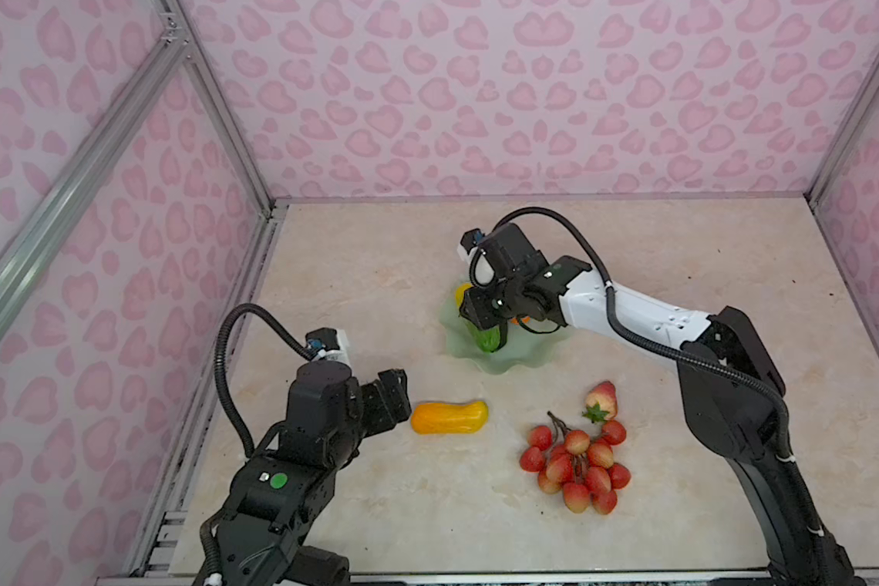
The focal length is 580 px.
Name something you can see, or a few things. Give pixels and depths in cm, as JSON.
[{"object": "red fake strawberry", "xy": [601, 401], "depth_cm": 89.0}, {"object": "yellow orange fake mango", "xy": [468, 416], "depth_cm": 88.8}]
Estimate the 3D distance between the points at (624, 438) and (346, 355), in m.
0.441
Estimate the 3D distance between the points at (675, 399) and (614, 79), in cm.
57.4
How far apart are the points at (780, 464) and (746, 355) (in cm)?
12.8
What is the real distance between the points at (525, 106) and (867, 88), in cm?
62.5
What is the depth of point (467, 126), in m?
1.138
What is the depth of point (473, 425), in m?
0.889
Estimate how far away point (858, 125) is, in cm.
109.9
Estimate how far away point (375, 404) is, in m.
0.707
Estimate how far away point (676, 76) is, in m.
1.054
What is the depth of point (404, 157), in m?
1.190
